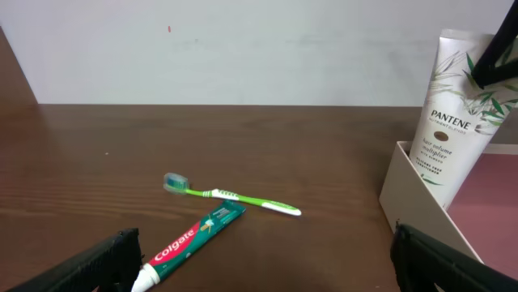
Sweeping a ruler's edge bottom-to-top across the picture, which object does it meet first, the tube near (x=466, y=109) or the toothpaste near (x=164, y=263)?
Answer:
the toothpaste
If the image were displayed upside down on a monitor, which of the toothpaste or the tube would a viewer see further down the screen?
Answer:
the tube
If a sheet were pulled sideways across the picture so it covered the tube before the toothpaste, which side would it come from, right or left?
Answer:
right
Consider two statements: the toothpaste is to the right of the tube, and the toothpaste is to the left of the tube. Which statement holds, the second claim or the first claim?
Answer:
the second claim
